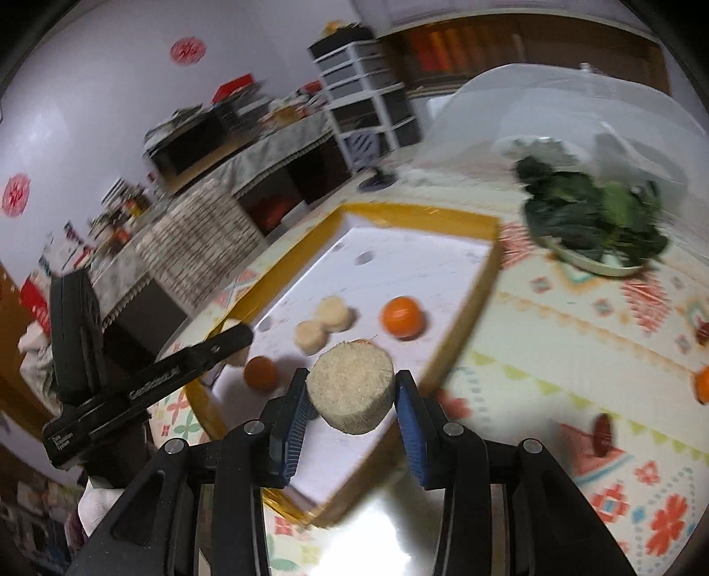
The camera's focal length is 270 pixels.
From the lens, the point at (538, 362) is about 0.17 m away.
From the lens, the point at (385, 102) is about 1.07 m away.
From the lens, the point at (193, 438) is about 0.24 m away.
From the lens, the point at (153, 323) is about 1.34 m away.
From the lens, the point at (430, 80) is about 1.09 m away.
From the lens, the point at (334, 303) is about 0.26 m away.
